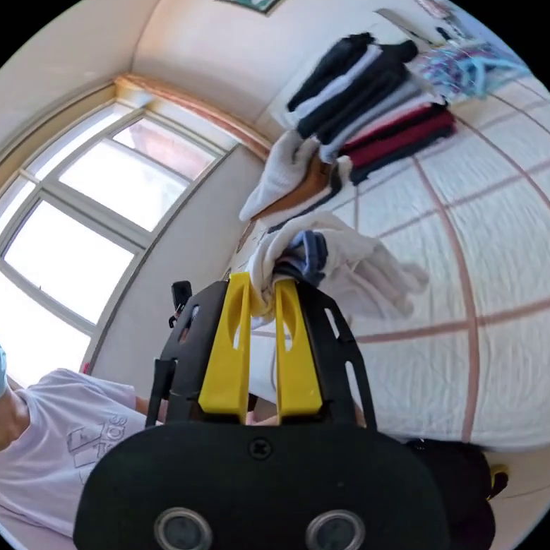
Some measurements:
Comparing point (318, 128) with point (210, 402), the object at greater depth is point (318, 128).
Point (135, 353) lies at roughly 92.8 centimetres from the camera.
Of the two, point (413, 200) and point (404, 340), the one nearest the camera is point (404, 340).
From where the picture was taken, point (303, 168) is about 60.9 centimetres away.
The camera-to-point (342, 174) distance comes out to 66.3 centimetres.
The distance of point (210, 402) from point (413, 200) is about 45.9 centimetres.
